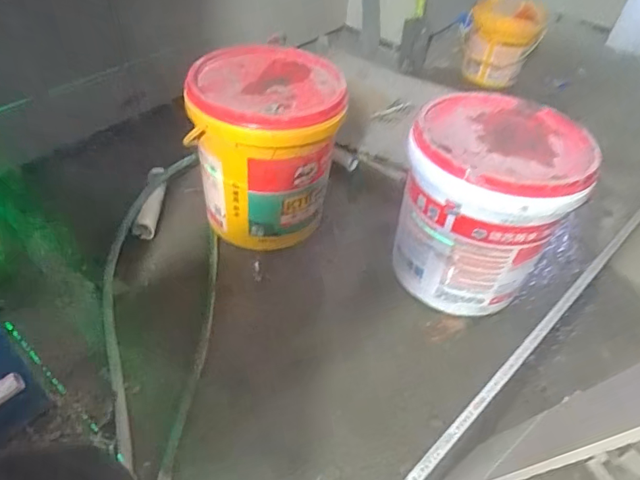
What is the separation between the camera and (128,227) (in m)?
1.02

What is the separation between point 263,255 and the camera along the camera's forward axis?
1.05 metres

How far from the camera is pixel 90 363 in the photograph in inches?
31.51

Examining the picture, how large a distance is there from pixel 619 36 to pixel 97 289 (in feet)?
7.72

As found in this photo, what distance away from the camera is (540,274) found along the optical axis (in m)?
1.03

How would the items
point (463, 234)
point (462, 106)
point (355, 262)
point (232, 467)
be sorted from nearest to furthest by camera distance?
1. point (232, 467)
2. point (463, 234)
3. point (462, 106)
4. point (355, 262)

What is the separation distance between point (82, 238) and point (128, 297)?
0.24 m

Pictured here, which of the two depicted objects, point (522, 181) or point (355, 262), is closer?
point (522, 181)

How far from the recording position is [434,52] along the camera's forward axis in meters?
2.11

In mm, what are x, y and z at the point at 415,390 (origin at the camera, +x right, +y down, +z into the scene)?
(173, 273, 847)

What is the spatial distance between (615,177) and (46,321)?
1436 mm

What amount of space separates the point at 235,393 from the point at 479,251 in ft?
1.62

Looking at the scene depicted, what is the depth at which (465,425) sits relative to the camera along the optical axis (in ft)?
2.62

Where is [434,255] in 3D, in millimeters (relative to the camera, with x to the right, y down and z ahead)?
(216, 30, 879)

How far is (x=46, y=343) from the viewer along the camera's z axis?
2.680ft

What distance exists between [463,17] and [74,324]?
6.498 ft

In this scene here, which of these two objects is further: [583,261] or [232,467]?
[583,261]

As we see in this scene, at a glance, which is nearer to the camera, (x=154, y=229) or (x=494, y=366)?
(x=494, y=366)

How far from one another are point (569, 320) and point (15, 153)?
4.513 feet

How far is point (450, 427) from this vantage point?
789mm

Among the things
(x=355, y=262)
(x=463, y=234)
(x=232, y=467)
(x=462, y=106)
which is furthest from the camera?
(x=355, y=262)

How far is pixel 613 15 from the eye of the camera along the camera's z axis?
6.714 feet

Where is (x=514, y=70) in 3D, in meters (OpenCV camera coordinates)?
(0.701, -0.611, 1.674)
